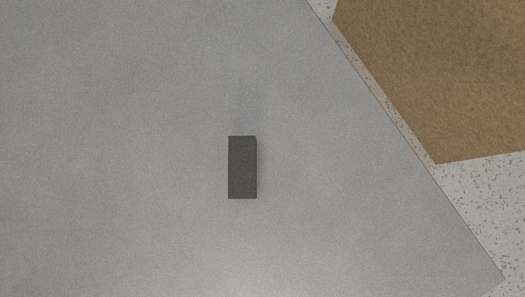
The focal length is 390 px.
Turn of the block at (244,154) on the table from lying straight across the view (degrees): 90 degrees
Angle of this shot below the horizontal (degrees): 83 degrees
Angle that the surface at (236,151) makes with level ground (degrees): 0 degrees
